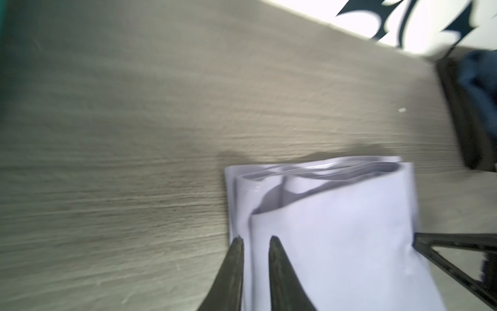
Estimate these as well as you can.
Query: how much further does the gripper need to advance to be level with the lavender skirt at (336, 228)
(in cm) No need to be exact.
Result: 5 cm
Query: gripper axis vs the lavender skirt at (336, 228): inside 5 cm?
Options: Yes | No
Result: No
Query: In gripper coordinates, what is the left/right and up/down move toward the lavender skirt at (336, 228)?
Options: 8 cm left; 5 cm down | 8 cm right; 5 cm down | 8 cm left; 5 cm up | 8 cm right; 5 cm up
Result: 8 cm right; 5 cm down
